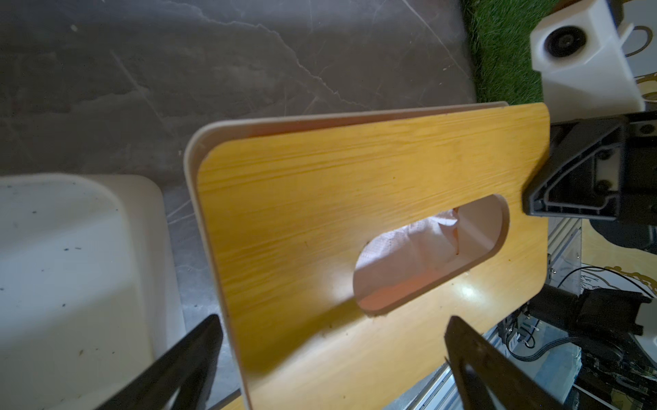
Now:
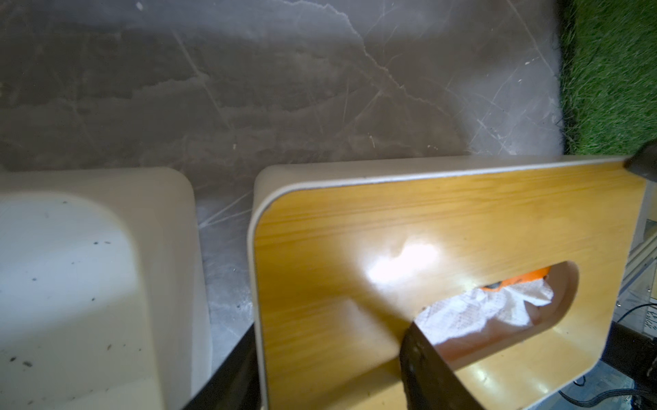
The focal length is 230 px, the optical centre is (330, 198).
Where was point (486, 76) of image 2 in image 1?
[410, 80]
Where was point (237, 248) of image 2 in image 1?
[190, 248]
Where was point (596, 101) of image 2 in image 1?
[505, 99]
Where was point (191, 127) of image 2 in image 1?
[134, 137]
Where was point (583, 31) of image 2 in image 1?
[485, 42]
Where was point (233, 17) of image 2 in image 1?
[169, 36]
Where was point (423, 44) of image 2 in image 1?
[350, 55]
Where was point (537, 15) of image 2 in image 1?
[447, 29]
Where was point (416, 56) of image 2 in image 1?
[345, 66]
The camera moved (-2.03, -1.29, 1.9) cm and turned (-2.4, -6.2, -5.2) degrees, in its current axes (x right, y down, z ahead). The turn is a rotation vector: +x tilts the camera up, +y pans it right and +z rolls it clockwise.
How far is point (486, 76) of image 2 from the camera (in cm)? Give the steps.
Same point in image 1: (410, 80)
Lens distortion: small, but non-square pixels can throw off triangulation
Depth ≈ 20.6 cm
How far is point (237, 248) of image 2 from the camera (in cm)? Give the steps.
Same point in image 1: (190, 248)
Lens distortion: small
With the camera's turn undone = (190, 248) rotated by (2.4, 6.2, 5.2) degrees = (220, 225)
Parallax in y = 225 − 248 = -23 px
Pixels from centre = 225 − 198 = 27 px
Depth = (focal length × move down − pixels from centre × move ahead) / parallax = (230 × (-1.29) − 27 × 1.9) / (-23) = (-296.7 − 51.3) / (-23) = -348 / (-23) = 15.1 cm
